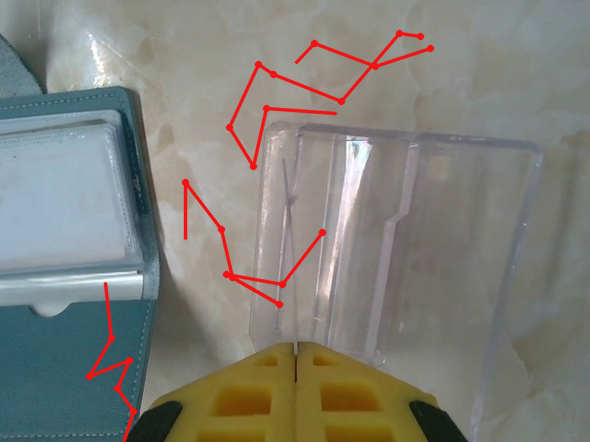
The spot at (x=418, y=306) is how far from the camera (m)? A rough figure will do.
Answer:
0.17
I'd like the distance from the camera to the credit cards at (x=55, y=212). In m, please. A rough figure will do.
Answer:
0.16
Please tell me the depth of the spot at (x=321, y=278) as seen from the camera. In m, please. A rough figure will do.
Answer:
0.17
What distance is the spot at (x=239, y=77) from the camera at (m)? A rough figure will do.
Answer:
0.16
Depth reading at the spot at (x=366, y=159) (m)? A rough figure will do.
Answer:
0.16
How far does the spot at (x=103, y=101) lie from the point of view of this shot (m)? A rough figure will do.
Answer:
0.16
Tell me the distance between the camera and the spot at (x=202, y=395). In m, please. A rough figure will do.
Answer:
0.07
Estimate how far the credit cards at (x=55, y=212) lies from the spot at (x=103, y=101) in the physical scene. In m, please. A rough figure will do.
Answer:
0.05
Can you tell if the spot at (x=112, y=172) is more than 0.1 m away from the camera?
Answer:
yes
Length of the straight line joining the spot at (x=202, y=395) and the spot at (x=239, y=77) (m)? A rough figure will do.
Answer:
0.13
